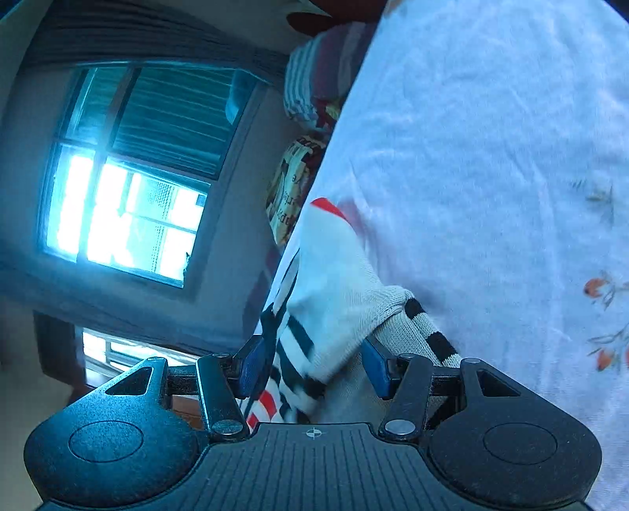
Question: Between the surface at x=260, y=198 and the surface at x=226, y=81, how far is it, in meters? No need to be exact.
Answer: roughly 0.8 m

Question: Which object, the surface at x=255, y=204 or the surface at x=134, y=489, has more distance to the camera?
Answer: the surface at x=255, y=204

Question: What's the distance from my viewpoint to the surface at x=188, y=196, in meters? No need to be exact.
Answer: roughly 1.8 m

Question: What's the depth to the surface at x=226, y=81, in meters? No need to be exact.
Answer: roughly 1.5 m

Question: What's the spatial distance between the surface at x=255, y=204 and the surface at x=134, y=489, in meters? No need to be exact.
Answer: roughly 1.8 m

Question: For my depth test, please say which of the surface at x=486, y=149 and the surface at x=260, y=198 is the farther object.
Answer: the surface at x=260, y=198

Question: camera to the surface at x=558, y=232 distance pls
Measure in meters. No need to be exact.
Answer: roughly 0.1 m

